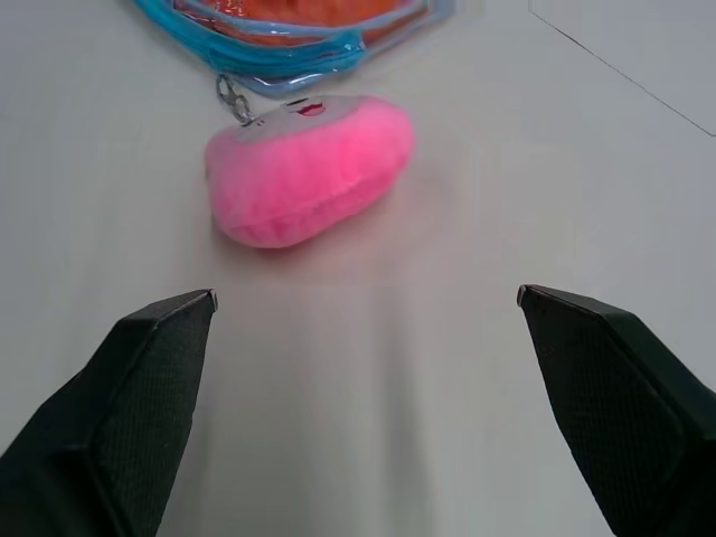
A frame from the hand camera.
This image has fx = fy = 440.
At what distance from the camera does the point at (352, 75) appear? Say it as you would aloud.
twenty-nine centimetres
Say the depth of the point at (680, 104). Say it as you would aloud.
twenty-nine centimetres
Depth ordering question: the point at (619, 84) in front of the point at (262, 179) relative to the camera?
no
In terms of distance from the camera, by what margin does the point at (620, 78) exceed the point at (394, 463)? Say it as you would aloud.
thirteen centimetres
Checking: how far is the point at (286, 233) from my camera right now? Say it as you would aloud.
eighteen centimetres
